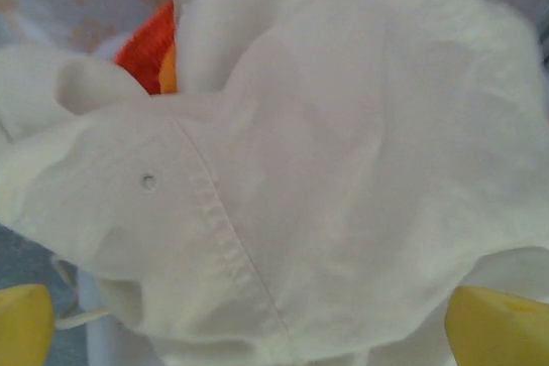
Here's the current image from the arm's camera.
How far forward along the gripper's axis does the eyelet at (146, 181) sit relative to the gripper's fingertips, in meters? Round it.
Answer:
0.05
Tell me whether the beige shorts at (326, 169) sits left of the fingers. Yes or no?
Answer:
No.
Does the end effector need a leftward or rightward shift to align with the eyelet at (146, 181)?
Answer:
left
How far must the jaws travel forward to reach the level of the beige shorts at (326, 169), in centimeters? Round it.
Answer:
7
